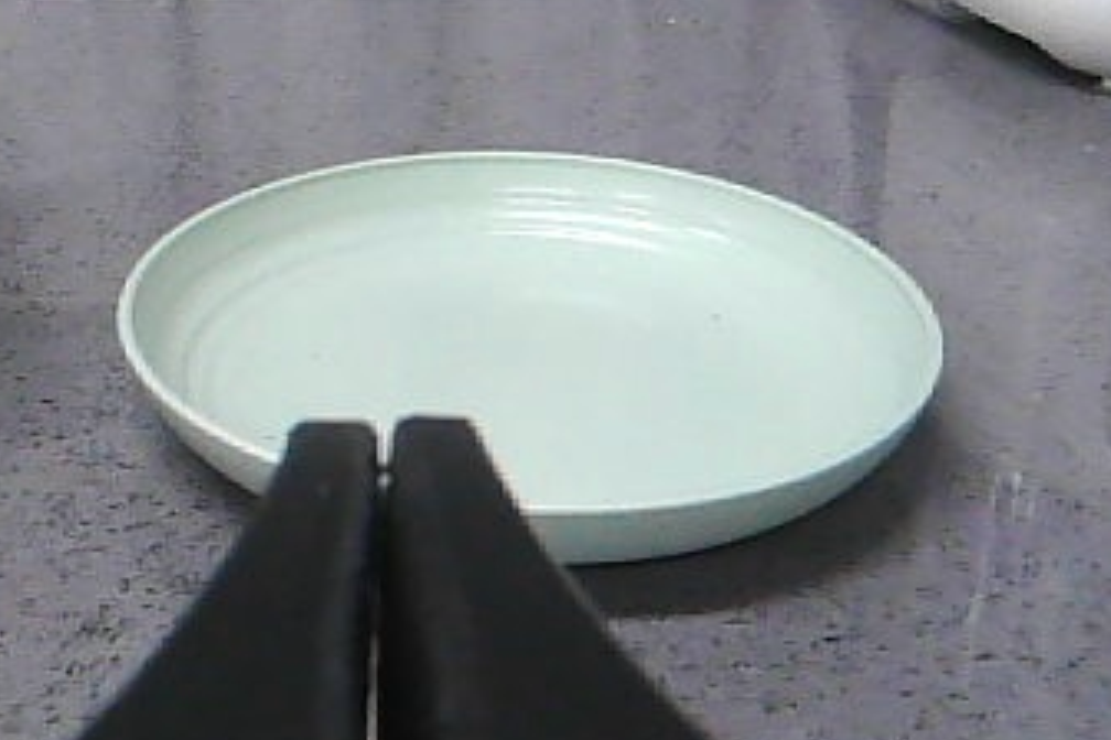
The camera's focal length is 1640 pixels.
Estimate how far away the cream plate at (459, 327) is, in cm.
41.2
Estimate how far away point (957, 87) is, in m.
0.669
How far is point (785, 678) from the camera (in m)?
0.317
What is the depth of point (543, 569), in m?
0.094
